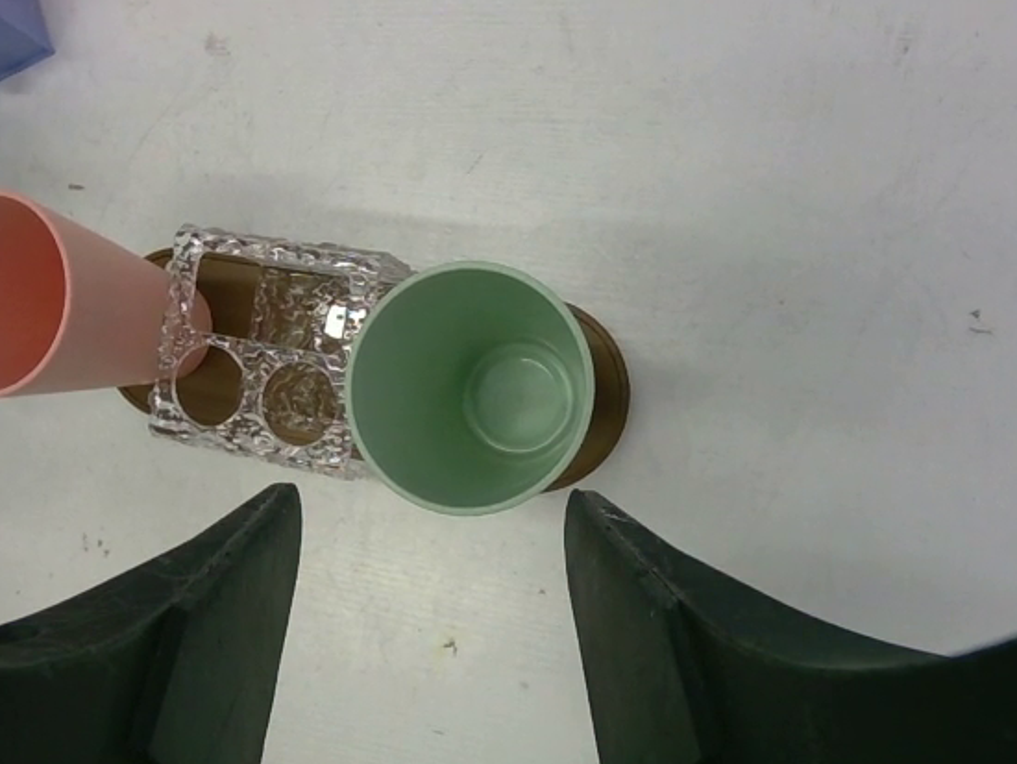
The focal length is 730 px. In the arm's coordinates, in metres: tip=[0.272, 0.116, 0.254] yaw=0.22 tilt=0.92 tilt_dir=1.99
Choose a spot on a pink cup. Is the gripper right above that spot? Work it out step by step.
Pink cup: at (26, 304)
Spot straight below the gripper: (524, 470)
Error right in the picture: about -0.252 m
Error up in the picture: about 0.077 m
Picture right, in the arm's axes = (cos(yaw), sin(yaw)) = (cos(0.22), sin(0.22)) = (0.976, 0.218)
Picture up, in the arm's axes = (-sin(yaw), cos(yaw)) = (-0.218, 0.976)
Move = error right * picture right + error up * picture up = -0.252 * (0.976, 0.218) + 0.077 * (-0.218, 0.976) = (-0.263, 0.020) m
Goal = tip + move = (0.272, 0.116) + (-0.263, 0.020) = (0.009, 0.136) m
Distance to move = sqrt((-0.263)^2 + 0.020^2) = 0.264 m
Lined up (within 0.02 m)? 0.264 >= 0.02, so no
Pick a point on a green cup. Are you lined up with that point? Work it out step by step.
Green cup: at (470, 363)
Spot straight below the gripper: (524, 470)
Error right in the picture: about -0.039 m
Error up in the picture: about 0.050 m
Picture right, in the arm's axes = (cos(yaw), sin(yaw)) = (cos(0.22), sin(0.22)) = (0.976, 0.218)
Picture up, in the arm's axes = (-sin(yaw), cos(yaw)) = (-0.218, 0.976)
Move = error right * picture right + error up * picture up = -0.039 * (0.976, 0.218) + 0.050 * (-0.218, 0.976) = (-0.049, 0.040) m
Goal = tip + move = (0.272, 0.116) + (-0.049, 0.040) = (0.223, 0.156) m
Distance to move = sqrt((-0.049)^2 + 0.040^2) = 0.063 m
Lined up (within 0.02 m)? 0.063 >= 0.02, so no
